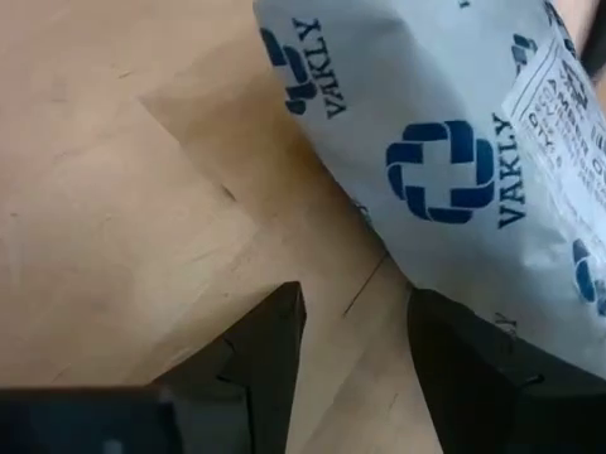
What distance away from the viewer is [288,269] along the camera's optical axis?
108 millimetres

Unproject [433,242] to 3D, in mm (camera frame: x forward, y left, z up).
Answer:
(99, -32, -4)

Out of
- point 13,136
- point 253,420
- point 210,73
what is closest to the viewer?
point 253,420

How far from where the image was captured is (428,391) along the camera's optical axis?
0.089 meters

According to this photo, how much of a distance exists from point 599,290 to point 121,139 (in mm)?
114

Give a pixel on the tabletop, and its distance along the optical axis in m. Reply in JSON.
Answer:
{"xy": [59, 189], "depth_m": 0.086}

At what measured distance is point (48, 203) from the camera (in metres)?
0.085

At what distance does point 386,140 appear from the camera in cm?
8.8

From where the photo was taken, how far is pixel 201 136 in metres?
0.103

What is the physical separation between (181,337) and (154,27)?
0.248 feet

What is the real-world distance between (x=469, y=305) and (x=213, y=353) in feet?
0.227

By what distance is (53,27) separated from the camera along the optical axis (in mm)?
91

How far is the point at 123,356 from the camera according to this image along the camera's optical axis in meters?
0.087

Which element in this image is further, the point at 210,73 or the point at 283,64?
the point at 210,73

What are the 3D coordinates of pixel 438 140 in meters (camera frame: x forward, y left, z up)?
(0.082, -0.028, 0.018)

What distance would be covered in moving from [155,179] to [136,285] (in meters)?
0.025

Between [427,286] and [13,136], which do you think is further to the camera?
[427,286]

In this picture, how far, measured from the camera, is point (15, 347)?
7.8cm
